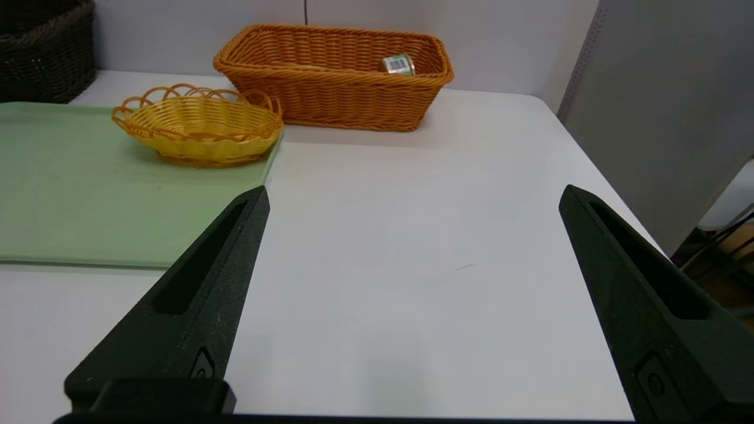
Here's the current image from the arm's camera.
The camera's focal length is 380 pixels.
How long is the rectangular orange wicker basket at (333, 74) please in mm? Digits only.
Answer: 267
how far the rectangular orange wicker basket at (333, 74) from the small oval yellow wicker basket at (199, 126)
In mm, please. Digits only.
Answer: 175
